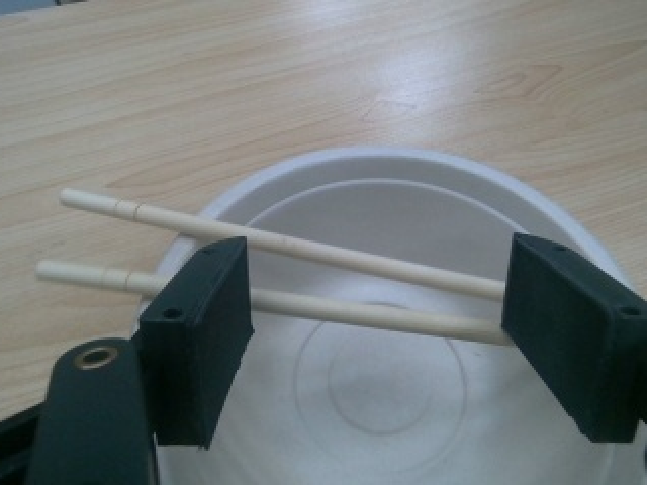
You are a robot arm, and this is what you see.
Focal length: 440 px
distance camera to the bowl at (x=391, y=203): 15 cm.
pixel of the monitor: Not in the image.
